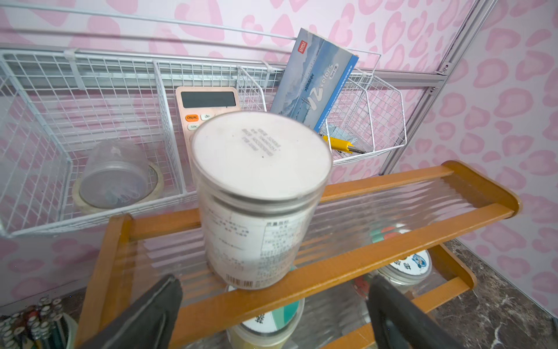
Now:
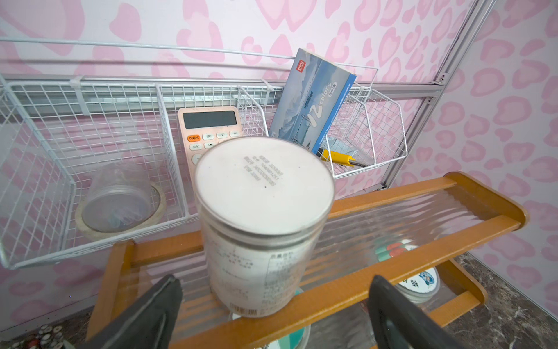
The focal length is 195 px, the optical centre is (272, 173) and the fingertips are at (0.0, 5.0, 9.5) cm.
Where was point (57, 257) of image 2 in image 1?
[54, 229]
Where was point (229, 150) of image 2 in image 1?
[227, 122]
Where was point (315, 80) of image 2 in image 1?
[317, 62]
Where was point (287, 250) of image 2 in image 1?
[283, 218]
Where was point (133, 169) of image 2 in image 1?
[130, 147]
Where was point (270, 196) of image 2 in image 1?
[267, 165]
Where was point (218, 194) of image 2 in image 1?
[215, 161]
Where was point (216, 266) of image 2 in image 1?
[213, 236]
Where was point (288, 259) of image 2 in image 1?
[284, 229]
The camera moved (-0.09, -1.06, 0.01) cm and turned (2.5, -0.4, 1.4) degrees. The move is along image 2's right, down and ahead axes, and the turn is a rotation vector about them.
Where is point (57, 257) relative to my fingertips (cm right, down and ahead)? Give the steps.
Same point in image 1: (54, 229)
Lens distortion: small, but non-square pixels can throw off triangulation
Estimated depth ≈ 15.4 cm
Right of the camera ≈ -17.1 cm
Down from the camera ≈ 6.2 cm
Offset = (right, down, depth) - fingertips = (-17.1, 6.2, 15.4) - (0.0, 5.0, 9.5) = (-17.1, 1.2, 5.9) cm
Between the fingers? no
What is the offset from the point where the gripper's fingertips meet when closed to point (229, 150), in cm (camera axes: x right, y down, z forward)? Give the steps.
Same point in image 1: (227, 122)
Lens distortion: small, but non-square pixels can throw off triangulation
Estimated depth ≈ 13.0 cm
Right of the camera = (x - centre x) * depth / focal length = (229 - 272) * 13.0 / 195 = -2.9 cm
Down from the camera = (y - centre y) * depth / focal length = (150 - 173) * 13.0 / 195 = -1.5 cm
Offset = (right, down, depth) - fingertips = (-2.9, -1.5, 13.0) - (0.0, 5.0, 9.5) = (-2.9, -6.5, 3.5) cm
Between the fingers? no
